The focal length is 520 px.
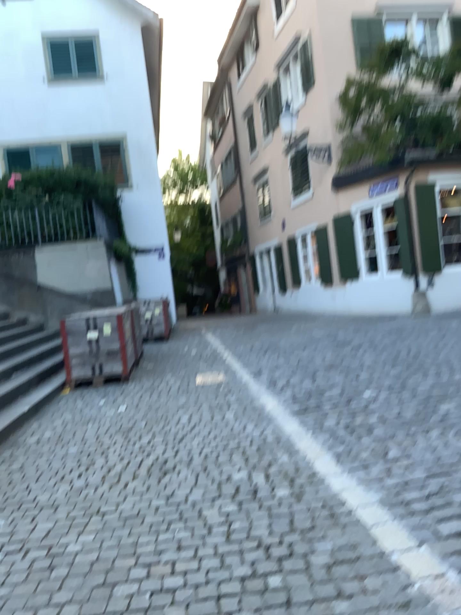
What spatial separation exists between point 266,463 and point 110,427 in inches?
70.4

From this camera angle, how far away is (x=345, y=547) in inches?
93.2

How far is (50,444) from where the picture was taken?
4406 mm

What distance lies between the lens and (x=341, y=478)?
312 cm

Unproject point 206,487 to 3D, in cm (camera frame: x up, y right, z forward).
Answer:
(-116, -14, 321)

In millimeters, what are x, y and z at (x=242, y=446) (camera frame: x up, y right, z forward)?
(-1098, 99, 3898)

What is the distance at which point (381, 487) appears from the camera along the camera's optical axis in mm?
2914

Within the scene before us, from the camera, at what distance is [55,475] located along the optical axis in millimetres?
3650

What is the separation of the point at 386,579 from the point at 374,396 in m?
2.67

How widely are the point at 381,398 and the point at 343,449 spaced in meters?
1.16

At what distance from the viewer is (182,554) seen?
2445mm

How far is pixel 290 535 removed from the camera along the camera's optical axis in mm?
2525

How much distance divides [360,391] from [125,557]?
3013 mm

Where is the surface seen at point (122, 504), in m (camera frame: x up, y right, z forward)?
(-1.21, -0.63, 3.07)

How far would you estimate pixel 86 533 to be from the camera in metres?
2.75

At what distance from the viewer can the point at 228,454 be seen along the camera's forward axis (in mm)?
3777
